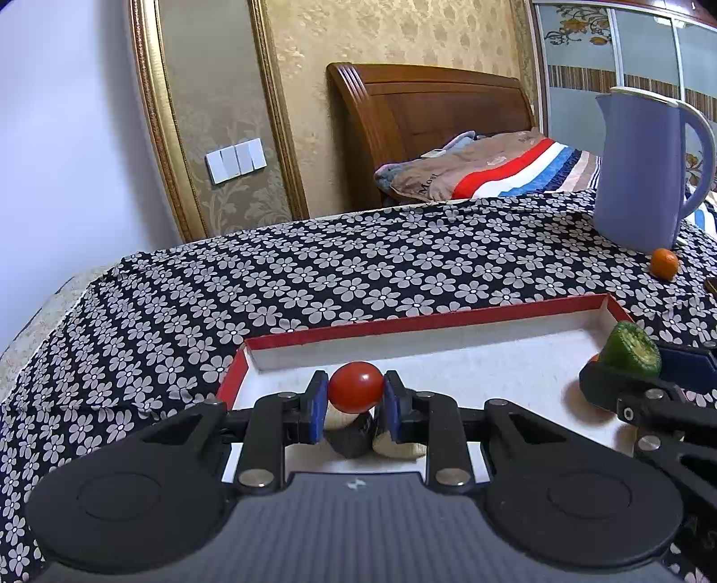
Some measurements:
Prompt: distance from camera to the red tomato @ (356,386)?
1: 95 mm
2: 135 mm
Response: 2

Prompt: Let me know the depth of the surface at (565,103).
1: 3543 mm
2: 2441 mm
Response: 2

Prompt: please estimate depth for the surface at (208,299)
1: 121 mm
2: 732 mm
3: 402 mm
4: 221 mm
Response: 3

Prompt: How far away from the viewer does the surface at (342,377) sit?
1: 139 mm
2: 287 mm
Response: 1

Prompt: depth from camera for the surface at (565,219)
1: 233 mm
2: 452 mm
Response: 2

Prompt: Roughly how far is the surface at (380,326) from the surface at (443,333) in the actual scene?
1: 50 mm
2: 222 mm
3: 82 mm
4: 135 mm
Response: 1

